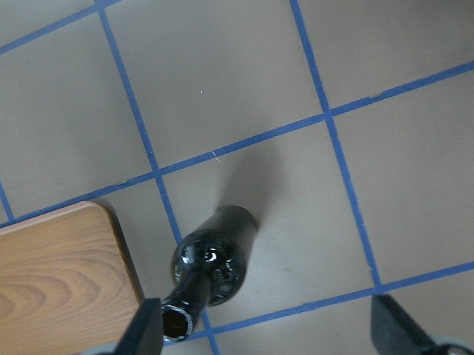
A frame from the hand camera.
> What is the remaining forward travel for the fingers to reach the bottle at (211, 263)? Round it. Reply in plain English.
The remaining forward travel before the fingers are even with the bottle at (211, 263) is 0.14 meters.
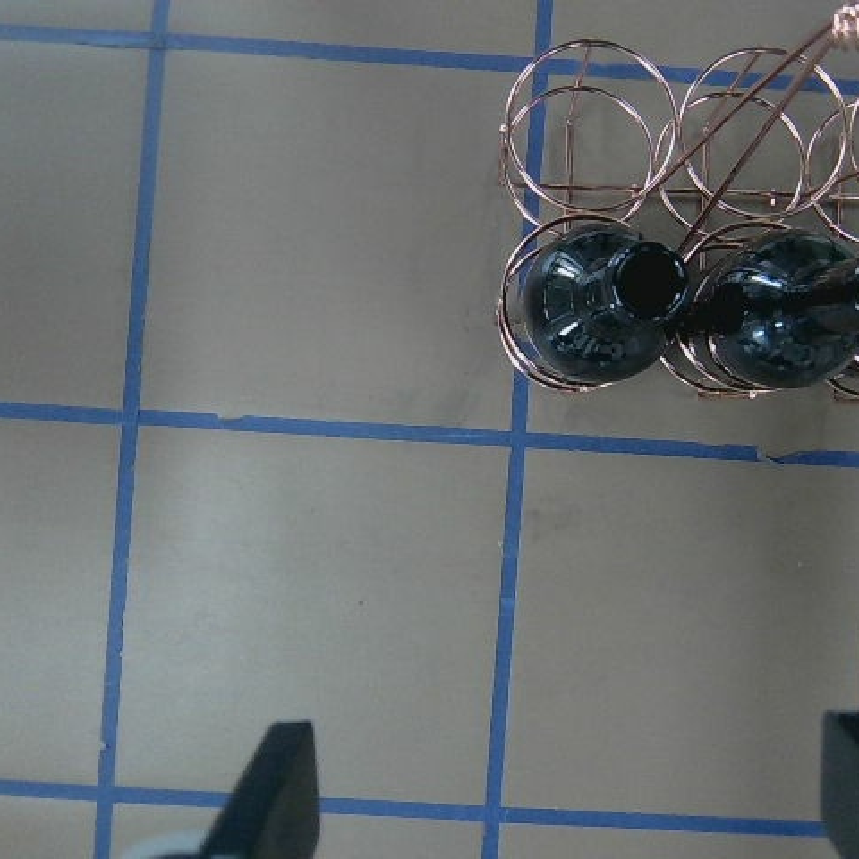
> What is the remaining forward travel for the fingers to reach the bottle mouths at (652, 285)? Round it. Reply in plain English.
The remaining forward travel before the fingers are even with the bottle mouths at (652, 285) is 0.12 meters.
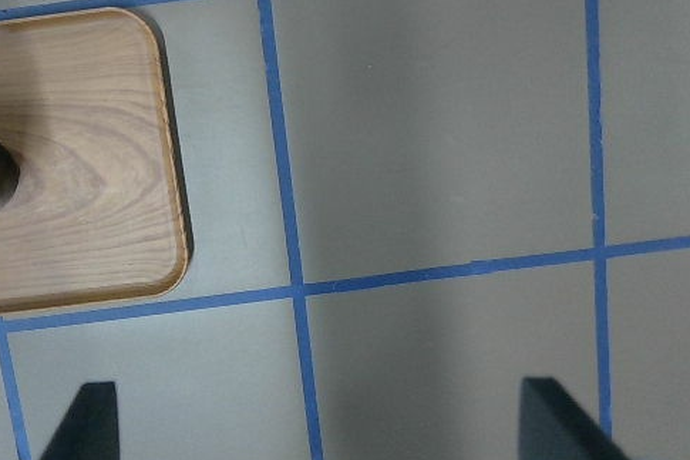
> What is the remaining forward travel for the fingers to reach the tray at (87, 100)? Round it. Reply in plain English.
The remaining forward travel before the fingers are even with the tray at (87, 100) is 0.34 meters.
